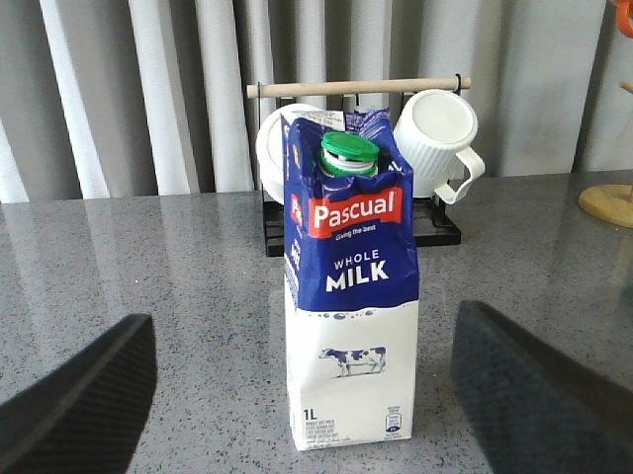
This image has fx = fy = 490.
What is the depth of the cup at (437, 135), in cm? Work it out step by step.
Physical size ≈ 11.8 cm
Edge pixels: (423, 91), (459, 199)
Size in pixels = √((459 − 423)² + (199 − 91)²) = 114 px
Depth = focal length × physical size / size in pixels = 490 × 11.8 / 114 = 50.7 cm
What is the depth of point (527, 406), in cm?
8.4
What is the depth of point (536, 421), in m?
0.08
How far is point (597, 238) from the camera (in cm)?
56.8
